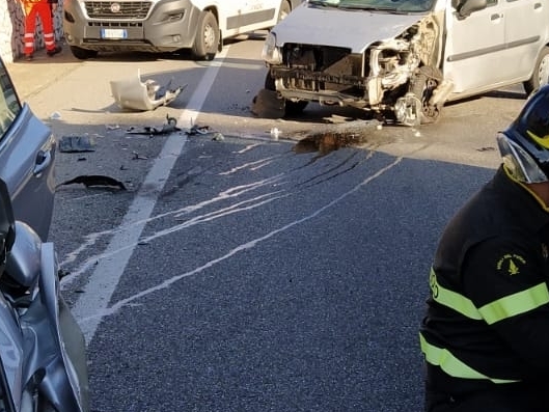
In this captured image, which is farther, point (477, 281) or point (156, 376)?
point (156, 376)

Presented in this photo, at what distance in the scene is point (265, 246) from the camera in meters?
7.21

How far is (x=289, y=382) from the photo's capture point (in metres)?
4.98

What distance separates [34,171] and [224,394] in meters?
1.50

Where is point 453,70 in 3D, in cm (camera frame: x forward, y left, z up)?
(1212, -186, 144)

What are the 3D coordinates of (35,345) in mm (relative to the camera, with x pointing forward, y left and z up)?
(3237, 702, -411)

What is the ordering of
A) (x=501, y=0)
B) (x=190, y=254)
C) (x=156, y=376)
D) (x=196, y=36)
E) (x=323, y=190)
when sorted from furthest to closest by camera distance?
(x=196, y=36), (x=501, y=0), (x=323, y=190), (x=190, y=254), (x=156, y=376)

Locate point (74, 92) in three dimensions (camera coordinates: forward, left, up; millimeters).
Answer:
(13860, 2519, 1427)

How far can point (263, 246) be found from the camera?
7.21m

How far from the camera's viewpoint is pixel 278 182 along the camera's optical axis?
9.14m

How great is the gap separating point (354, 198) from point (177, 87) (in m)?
6.36

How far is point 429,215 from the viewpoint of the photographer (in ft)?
26.3

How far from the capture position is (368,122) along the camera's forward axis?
11900 mm

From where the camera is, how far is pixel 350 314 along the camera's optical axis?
5.88 meters

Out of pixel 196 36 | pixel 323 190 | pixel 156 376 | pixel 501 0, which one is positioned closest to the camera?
pixel 156 376

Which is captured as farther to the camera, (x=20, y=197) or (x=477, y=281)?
(x=20, y=197)

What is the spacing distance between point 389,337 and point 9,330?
2.79 m

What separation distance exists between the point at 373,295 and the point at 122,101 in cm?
648

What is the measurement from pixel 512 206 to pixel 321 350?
189 cm

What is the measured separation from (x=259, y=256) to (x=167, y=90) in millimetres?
6944

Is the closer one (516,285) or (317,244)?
(516,285)

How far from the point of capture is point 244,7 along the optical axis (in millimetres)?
18986

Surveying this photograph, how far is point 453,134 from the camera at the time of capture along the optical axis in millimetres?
11420
